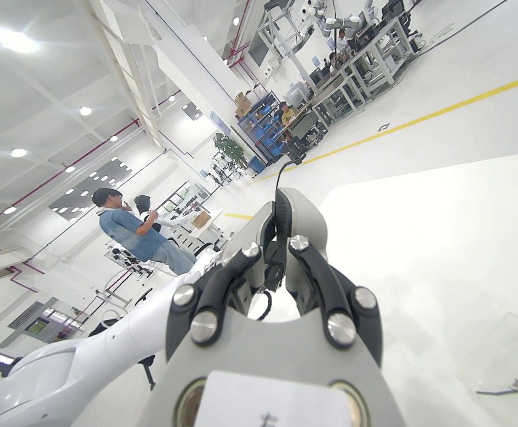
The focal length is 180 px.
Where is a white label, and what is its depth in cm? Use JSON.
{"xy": [234, 399], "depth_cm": 4.5}
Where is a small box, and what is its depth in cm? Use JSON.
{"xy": [204, 217], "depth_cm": 281.0}
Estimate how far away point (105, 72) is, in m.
4.24
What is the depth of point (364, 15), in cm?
296.5
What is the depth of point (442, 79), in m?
2.17
